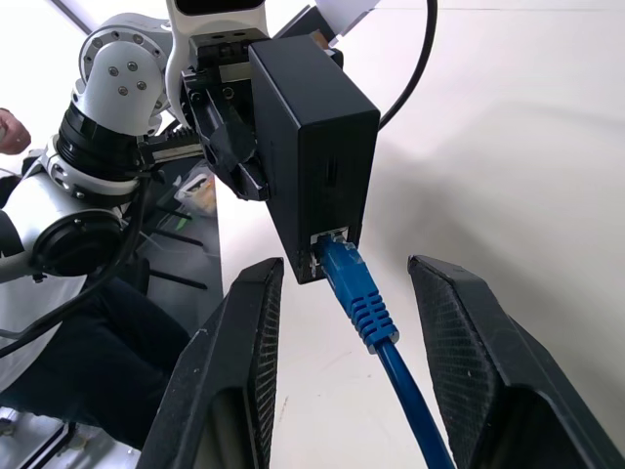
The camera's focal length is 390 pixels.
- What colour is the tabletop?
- White
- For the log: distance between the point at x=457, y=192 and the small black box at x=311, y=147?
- Close to 18.3 cm.
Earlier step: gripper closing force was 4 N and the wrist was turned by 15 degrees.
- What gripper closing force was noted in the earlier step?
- The gripper closing force was 4 N.
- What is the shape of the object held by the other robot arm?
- It is a rectangular box with flat sides.
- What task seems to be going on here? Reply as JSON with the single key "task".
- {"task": "plugging in or unplugging an Ethernet cable"}
